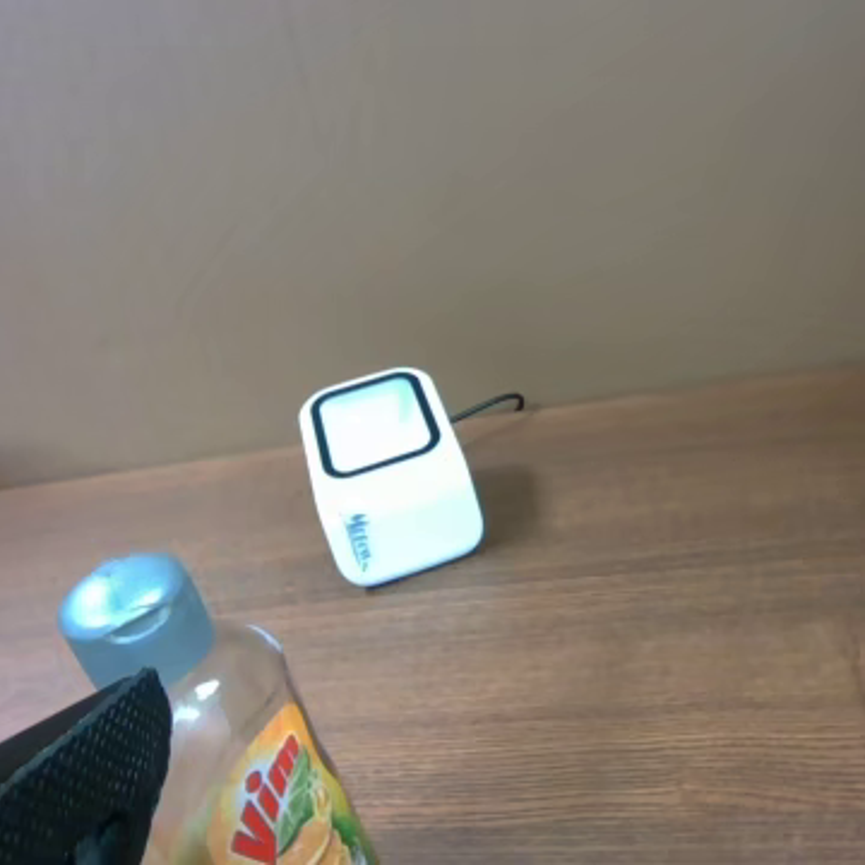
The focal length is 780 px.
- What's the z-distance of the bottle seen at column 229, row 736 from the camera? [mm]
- Approximately 204 millimeters.
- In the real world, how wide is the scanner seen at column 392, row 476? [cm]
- Approximately 9.0 centimeters.
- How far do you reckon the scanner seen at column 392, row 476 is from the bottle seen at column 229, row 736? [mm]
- My estimate is 254 millimeters.
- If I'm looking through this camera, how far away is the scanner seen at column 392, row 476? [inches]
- Roughly 17.8 inches.
